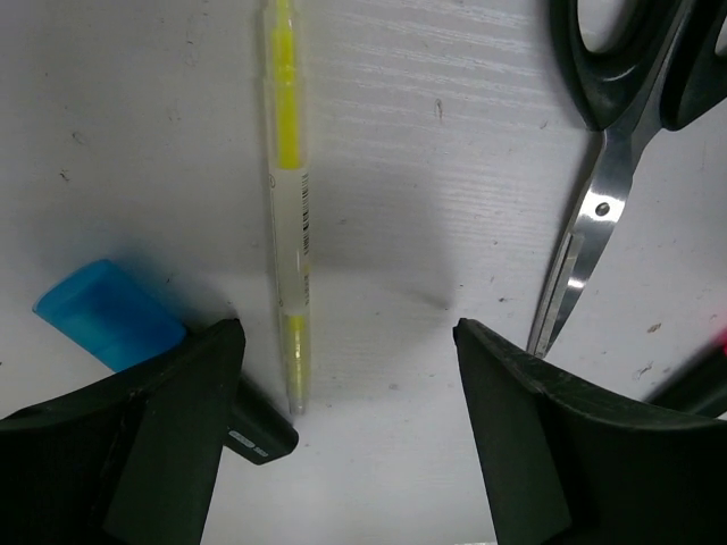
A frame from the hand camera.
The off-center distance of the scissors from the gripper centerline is 79 mm right.
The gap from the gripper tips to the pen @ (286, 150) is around 63 mm.
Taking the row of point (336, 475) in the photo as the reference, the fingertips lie above it.
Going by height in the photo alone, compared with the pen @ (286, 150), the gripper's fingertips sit lower.
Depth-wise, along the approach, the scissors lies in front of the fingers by 26 mm.
